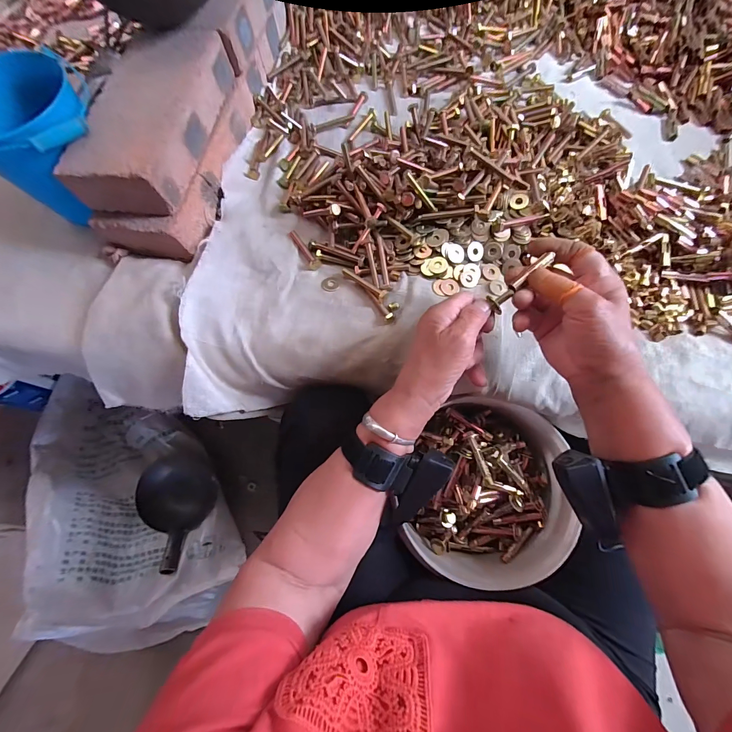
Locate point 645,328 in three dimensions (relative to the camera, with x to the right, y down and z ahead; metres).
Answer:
(0.309, -0.042, 0.373)

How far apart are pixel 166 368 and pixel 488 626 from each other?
1.290 ft

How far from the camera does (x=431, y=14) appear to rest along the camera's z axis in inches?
22.19

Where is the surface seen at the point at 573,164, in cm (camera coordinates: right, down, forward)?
(27.6, -26.8, 44.9)

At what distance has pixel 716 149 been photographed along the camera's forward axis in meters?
0.451

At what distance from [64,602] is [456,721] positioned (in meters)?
0.716

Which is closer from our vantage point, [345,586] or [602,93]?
[345,586]

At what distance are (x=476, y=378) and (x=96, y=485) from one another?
0.912 metres

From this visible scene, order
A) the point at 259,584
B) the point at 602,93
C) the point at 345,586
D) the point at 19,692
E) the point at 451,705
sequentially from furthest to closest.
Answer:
the point at 19,692, the point at 602,93, the point at 345,586, the point at 259,584, the point at 451,705

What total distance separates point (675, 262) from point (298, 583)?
0.519 metres

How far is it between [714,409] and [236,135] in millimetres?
646

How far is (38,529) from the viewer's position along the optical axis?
2.133 feet

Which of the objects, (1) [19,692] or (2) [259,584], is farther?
(1) [19,692]

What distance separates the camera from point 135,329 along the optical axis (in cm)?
36.5

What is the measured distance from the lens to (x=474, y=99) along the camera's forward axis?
1.580 feet

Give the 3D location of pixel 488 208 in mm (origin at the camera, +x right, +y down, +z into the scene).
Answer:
(139, -178, 382)

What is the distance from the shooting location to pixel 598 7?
0.530m

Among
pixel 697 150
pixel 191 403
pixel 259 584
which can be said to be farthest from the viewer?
pixel 697 150

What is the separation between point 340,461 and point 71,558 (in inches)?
27.16

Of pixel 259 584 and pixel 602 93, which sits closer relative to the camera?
pixel 259 584

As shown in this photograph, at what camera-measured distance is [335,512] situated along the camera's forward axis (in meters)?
0.290

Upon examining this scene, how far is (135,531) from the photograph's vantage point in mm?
758

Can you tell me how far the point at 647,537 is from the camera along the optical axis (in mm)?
265
